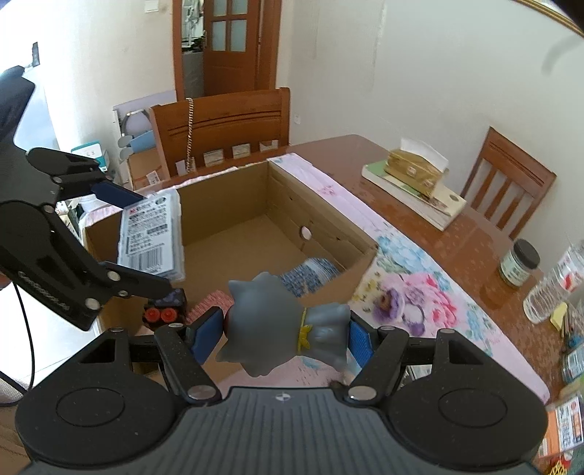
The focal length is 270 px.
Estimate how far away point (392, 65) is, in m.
1.14
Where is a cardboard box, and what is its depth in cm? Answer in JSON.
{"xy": [244, 218], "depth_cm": 44.8}
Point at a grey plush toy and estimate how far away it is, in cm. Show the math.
Pixel: (268, 327)
Edges: (226, 319), (347, 339)
Size in the image = √((347 − 226)² + (339 − 319)²) = 123 px
True size ≈ 6.3 cm
Distance from the camera = focal length × true size ÷ size in the image = 270 × 6.3 ÷ 123 = 13.8 cm
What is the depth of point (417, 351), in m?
0.08
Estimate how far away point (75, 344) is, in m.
0.28
